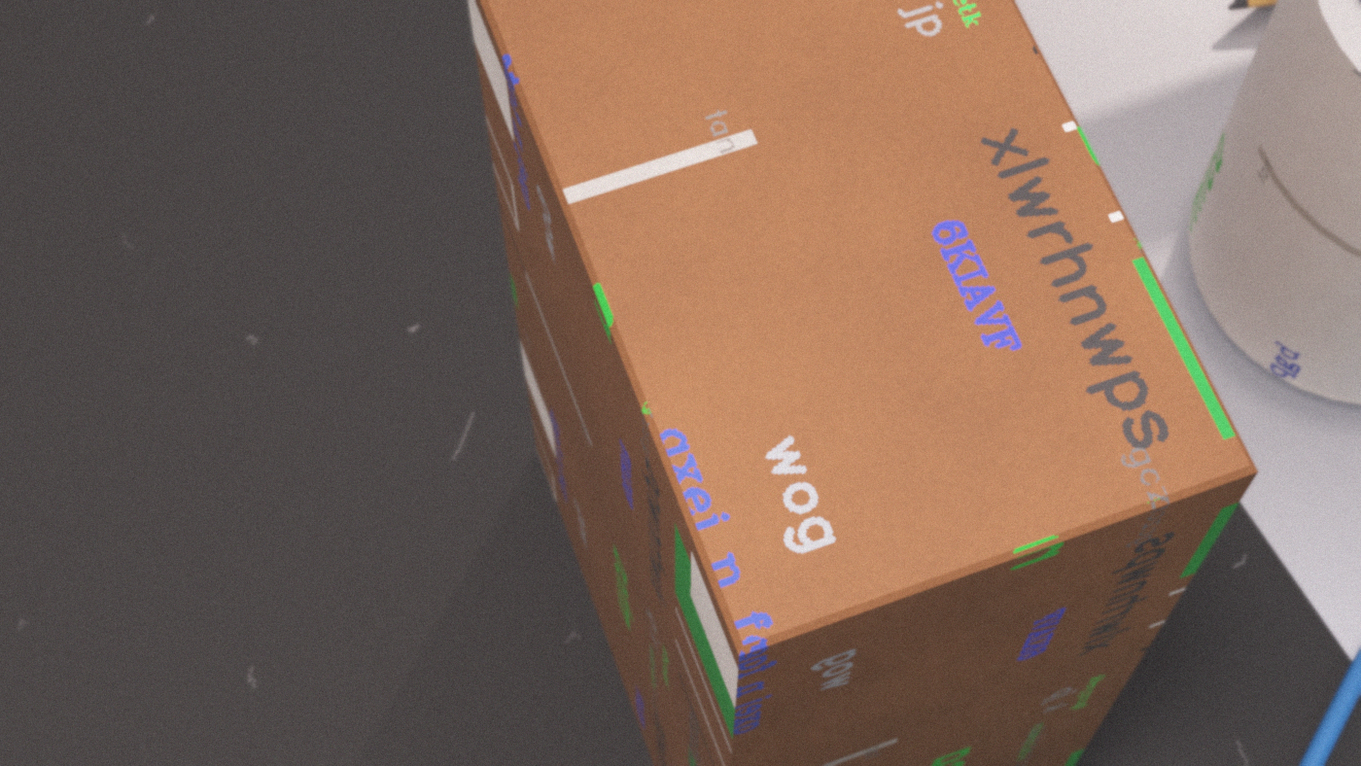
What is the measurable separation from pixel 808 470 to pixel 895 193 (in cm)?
3.8

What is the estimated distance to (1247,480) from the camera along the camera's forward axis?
9.88 inches

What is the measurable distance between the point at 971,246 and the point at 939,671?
0.06 m

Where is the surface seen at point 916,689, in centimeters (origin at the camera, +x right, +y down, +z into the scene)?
(3.0, 3.9, 28.2)

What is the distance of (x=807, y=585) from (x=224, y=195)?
0.794ft

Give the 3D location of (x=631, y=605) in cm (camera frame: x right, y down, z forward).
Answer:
(-0.8, 3.5, 34.2)

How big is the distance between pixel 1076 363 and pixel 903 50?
47 mm

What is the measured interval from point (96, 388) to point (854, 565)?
0.23 meters

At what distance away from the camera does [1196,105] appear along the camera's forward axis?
45.9cm

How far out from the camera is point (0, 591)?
0.41 metres

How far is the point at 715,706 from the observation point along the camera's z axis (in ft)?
0.91

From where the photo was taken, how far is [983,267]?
259 millimetres

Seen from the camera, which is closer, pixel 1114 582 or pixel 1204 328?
pixel 1114 582

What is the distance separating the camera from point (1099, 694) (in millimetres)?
324

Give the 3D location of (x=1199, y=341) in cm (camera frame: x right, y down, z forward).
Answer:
(10.3, -0.8, 43.6)

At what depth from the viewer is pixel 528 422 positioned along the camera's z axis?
42.9 centimetres

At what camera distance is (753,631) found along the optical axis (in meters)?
0.24

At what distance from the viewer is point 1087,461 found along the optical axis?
24.9 cm

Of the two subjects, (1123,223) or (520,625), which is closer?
(1123,223)

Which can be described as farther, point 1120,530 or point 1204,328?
point 1204,328

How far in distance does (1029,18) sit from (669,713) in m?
0.20
